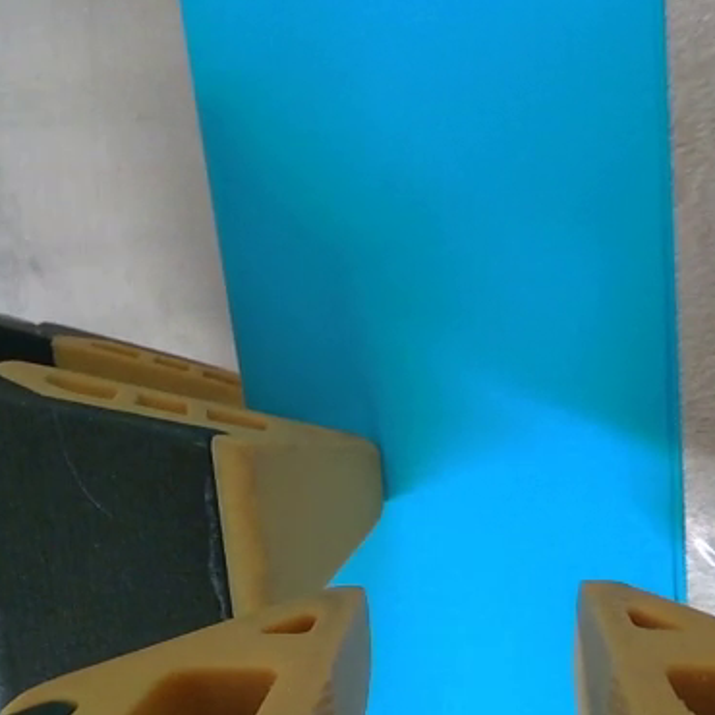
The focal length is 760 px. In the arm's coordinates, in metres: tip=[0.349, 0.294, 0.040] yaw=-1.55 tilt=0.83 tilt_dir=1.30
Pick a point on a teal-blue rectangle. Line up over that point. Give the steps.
Teal-blue rectangle: pixel (428, 66)
Spot straight below the gripper: (613, 538)
Gap right in the image ≈ -0.034 m
Gap up in the image ≈ 0.069 m
Image right, in the arm's axes = (cos(yaw), sin(yaw)) = (cos(-1.55), sin(-1.55)) = (0.021, -1.000)
Image up, in the arm's axes = (-sin(yaw), cos(yaw)) = (1.000, 0.021)
Move = gap right · image right + gap up · image up = -0.034 · (0.021, -1.000) + 0.069 · (1.000, 0.021) = (0.068, 0.035) m
Goal = tip + move = (0.349, 0.294) + (0.068, 0.035) = (0.417, 0.329) m
Distance to move = √(0.068² + 0.035²) = 0.076 m
Lined up already (within 0.02 m)? 0.076 ≥ 0.02, so no
